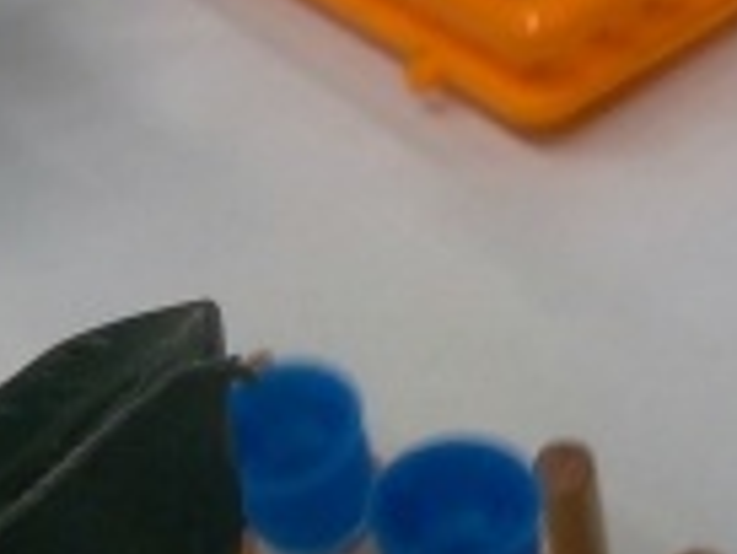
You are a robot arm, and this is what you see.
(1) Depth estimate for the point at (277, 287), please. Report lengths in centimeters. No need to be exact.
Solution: Approximately 33 centimeters.
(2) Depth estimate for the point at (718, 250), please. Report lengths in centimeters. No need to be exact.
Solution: Approximately 30 centimeters.
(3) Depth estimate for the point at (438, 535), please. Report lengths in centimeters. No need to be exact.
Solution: Approximately 11 centimeters.
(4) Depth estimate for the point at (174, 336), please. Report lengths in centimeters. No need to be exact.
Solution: Approximately 8 centimeters.
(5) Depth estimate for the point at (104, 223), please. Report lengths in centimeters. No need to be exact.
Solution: Approximately 37 centimeters.
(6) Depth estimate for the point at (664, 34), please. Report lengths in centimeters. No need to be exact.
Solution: Approximately 34 centimeters.
